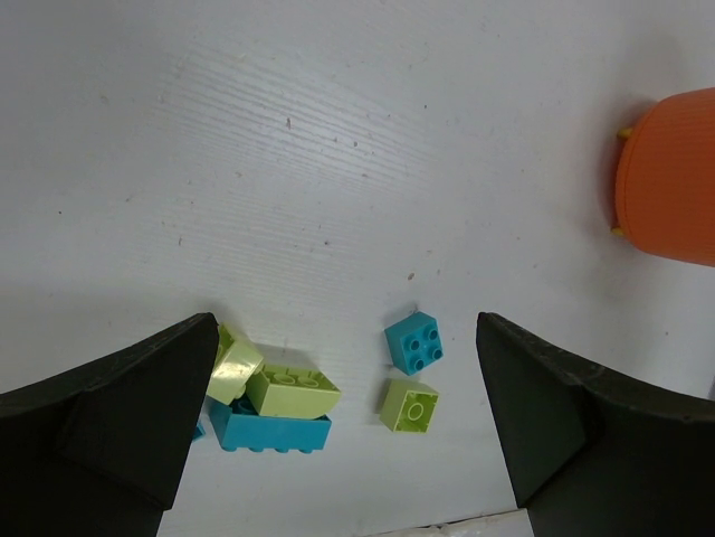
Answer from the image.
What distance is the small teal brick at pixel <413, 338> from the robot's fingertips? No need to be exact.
6 inches

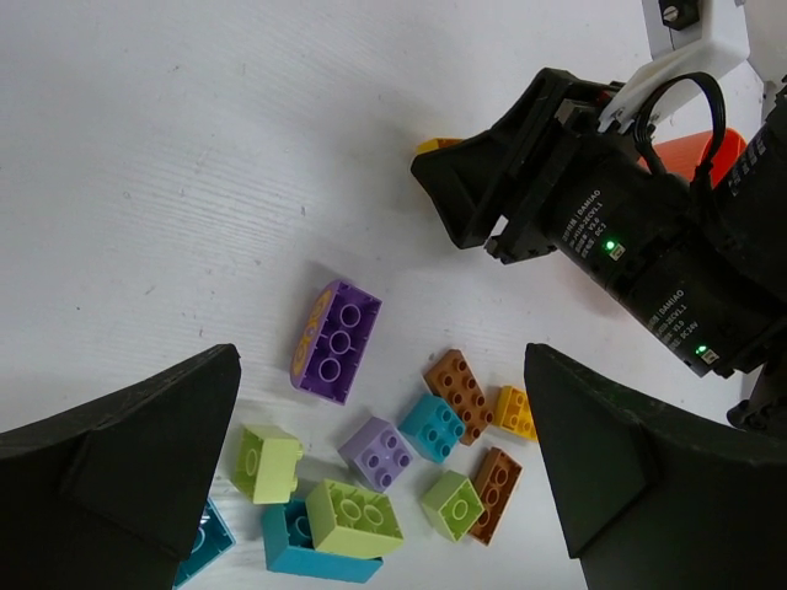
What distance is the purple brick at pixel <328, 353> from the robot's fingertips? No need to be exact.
5 inches

